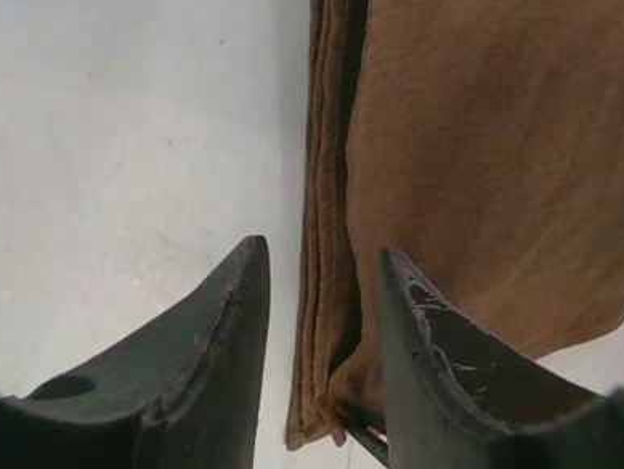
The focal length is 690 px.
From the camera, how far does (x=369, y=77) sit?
25.0 centimetres

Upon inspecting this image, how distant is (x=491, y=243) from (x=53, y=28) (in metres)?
0.227

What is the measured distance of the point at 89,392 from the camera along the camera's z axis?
73 millimetres

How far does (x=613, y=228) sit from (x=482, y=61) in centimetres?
16.3

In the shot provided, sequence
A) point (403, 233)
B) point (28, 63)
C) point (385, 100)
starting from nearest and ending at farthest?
point (28, 63), point (385, 100), point (403, 233)

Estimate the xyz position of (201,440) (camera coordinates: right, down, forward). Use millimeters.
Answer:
(-11, 21, 74)

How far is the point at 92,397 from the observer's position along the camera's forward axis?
7.2 centimetres

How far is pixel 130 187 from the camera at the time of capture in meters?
0.229

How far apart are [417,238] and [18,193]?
170 millimetres

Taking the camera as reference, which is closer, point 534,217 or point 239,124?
point 239,124

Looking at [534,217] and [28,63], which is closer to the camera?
[28,63]

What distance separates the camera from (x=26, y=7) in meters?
0.188

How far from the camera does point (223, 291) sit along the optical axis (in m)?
0.113

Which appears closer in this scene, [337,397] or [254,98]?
[254,98]

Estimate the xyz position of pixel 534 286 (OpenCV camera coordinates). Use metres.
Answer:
(0.121, 0.028, 0.374)

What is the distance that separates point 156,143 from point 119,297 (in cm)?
5.7

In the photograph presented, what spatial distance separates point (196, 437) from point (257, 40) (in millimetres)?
182

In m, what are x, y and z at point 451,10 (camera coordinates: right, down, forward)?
(0.053, -0.085, 0.256)

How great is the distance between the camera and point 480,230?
331mm

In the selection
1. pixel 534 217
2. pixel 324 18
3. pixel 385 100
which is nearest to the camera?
pixel 324 18

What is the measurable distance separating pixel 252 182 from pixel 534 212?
16.5cm

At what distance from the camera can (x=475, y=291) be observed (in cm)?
34.7

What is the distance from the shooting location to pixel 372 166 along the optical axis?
27.8cm
